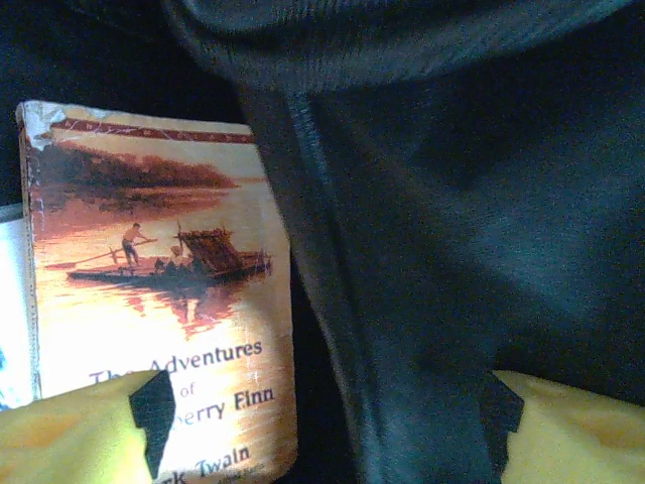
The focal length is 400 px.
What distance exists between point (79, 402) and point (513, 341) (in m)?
0.092

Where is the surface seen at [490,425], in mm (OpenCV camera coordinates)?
(39, 41, 90)

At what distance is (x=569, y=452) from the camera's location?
0.207 feet

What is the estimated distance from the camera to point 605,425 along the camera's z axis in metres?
0.067

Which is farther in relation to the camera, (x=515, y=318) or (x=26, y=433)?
(x=515, y=318)

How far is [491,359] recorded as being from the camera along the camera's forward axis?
9.5 centimetres

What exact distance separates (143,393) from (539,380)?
0.270 feet

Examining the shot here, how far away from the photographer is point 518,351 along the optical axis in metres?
0.092

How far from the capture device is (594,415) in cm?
7.0

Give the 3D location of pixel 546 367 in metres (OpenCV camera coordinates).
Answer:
(0.051, 0.028, 0.089)

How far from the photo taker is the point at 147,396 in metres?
0.083

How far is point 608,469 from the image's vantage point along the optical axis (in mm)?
56

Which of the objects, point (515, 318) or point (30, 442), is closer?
point (30, 442)

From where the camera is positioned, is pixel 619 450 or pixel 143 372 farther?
pixel 143 372

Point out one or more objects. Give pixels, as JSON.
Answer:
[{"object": "orange book", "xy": [162, 292]}]

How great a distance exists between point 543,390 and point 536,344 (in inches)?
0.54

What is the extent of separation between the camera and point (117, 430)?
0.071 meters
